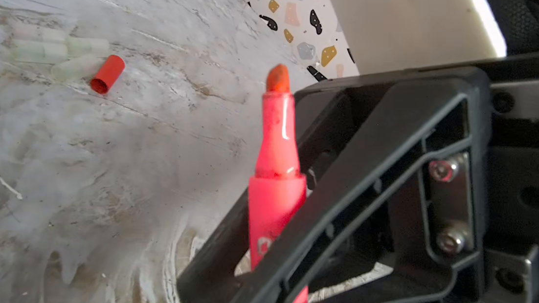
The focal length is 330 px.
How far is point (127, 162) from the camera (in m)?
0.269
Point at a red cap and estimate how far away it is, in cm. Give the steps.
Position in the image: (111, 68)
Opposite edges: (95, 91), (120, 57)
Span in pixels = √((120 − 95)² + (91 − 57)²) = 42 px
True span ≈ 3.8 cm
Depth = focal length × true span / span in pixels = 330 × 3.8 / 42 = 29.9 cm
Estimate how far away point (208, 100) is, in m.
0.376
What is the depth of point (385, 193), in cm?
8.1
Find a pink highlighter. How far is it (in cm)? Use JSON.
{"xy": [278, 182], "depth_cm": 8.3}
